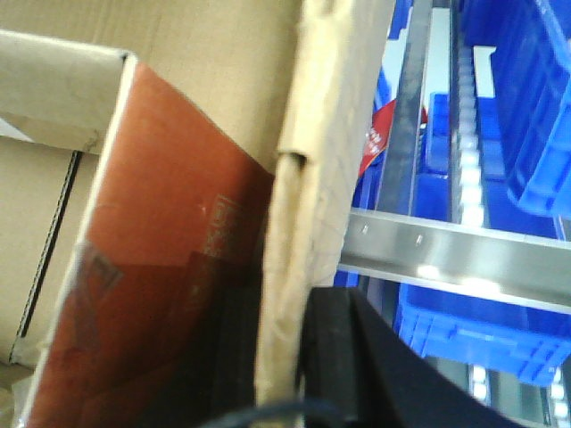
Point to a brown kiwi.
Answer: I can't see the brown kiwi here.
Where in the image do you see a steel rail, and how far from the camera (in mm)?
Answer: (446,245), 468 mm
